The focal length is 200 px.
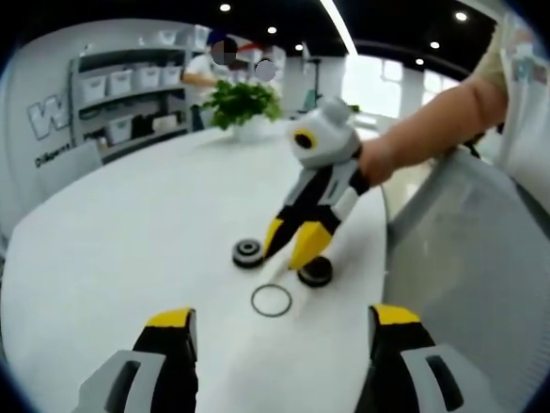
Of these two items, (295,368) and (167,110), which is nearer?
(295,368)

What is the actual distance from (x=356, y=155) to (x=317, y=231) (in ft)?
0.389

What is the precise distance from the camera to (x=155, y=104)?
83.38 inches

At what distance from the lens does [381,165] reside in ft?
0.782

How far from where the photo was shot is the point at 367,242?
0.287 m

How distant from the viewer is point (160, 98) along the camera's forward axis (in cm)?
213.4

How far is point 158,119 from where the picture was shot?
6.358 feet

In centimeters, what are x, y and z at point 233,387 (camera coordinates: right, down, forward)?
(-3.7, 15.3, 11.6)

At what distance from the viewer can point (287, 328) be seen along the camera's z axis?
172 mm

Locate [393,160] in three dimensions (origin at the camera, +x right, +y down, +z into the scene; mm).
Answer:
(170, -69, 247)

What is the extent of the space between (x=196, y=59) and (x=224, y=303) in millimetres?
1857

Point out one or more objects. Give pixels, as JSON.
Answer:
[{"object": "ring", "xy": [273, 300]}]

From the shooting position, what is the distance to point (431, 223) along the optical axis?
0.790ft

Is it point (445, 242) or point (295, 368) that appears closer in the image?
point (295, 368)

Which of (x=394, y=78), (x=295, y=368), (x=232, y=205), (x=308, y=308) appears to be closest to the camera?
(x=295, y=368)

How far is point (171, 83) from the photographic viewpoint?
5.678 feet

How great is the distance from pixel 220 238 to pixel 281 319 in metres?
0.158

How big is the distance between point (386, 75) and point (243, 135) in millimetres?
4823
